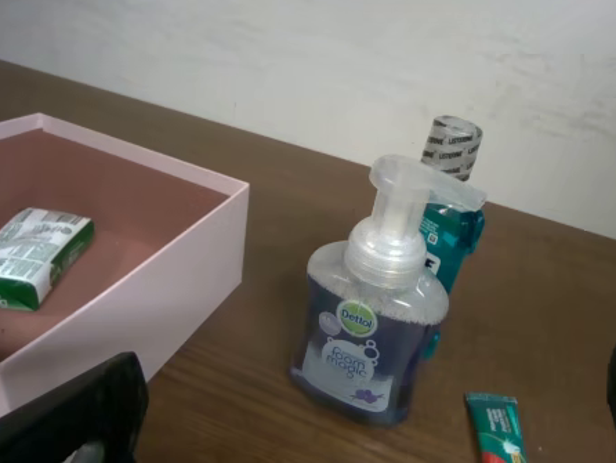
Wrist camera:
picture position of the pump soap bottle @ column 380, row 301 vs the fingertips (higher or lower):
higher
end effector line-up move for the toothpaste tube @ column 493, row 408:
8.9 cm to the right, then 17.2 cm down
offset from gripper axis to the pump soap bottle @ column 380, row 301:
1.0 cm to the right, then 7.0 cm down
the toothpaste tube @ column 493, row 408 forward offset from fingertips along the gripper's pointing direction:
14.6 cm
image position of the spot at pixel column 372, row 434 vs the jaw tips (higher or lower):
lower
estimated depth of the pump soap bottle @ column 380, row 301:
23.6 cm
